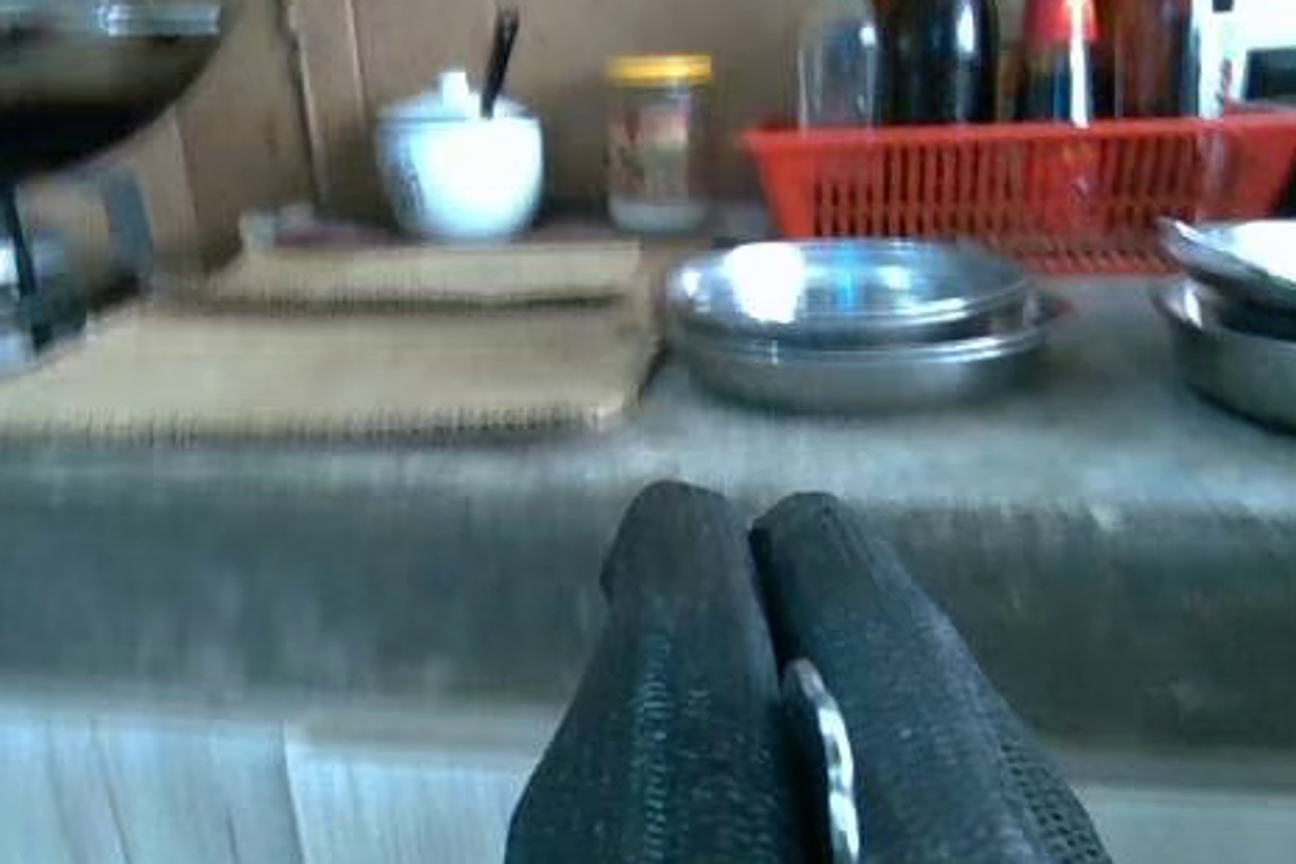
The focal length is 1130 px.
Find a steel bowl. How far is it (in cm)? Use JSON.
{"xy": [845, 291], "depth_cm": 47.7}
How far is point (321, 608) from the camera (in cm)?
36.3
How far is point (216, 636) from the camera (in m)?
0.375
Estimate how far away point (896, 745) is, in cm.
6.3
